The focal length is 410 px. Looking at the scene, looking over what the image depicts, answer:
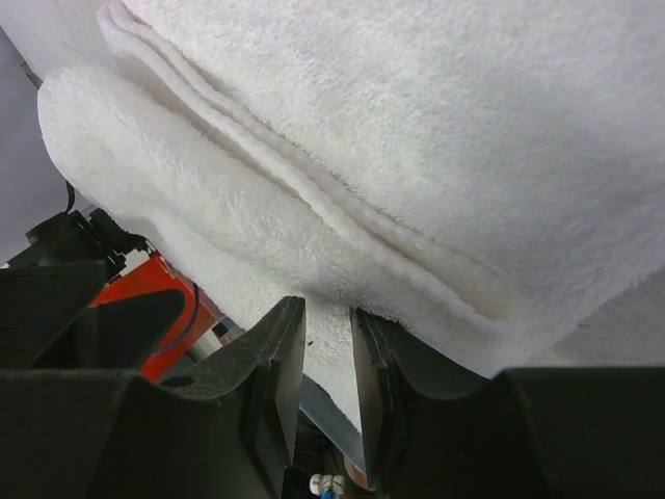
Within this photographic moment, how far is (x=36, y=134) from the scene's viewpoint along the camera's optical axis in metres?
0.638

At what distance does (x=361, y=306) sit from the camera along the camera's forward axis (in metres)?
0.123

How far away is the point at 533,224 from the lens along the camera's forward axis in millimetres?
83

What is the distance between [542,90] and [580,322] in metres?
0.062

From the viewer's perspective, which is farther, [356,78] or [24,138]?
[24,138]

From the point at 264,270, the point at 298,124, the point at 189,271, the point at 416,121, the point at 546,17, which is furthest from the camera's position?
the point at 189,271

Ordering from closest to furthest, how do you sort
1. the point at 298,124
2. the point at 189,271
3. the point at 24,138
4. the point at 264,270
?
the point at 298,124 → the point at 264,270 → the point at 189,271 → the point at 24,138

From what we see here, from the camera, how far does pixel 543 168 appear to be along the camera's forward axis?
0.077m

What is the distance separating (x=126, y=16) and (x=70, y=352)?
211 mm

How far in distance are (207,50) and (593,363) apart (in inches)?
5.58

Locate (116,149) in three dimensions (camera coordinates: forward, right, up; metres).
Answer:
(0.143, -0.075, 0.035)

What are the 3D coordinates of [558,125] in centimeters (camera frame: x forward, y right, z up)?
(7.1, 4.0, 2.1)

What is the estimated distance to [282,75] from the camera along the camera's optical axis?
110mm

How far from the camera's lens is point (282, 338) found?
10.0cm

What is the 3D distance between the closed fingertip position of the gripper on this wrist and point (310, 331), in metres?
0.017

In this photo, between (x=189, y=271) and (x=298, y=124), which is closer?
(x=298, y=124)

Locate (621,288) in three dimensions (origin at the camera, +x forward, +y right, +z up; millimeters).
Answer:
(83, 59, -8)

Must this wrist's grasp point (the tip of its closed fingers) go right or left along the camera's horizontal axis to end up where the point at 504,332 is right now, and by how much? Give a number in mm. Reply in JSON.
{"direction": "right", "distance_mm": 46}

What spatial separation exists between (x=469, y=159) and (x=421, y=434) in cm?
5.9

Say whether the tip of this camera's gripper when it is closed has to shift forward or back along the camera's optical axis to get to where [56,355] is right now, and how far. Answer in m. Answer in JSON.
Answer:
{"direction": "forward", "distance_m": 0.101}

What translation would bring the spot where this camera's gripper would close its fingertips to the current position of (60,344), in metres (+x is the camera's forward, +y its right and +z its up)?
(0.106, -0.167, -0.042)

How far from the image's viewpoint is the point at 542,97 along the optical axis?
69mm

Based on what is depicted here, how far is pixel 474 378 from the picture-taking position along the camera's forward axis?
2.88 inches

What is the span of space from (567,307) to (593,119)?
0.145 feet

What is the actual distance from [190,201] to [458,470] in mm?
115

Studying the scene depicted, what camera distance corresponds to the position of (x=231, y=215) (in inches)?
5.02

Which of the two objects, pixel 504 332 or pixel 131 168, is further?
pixel 131 168
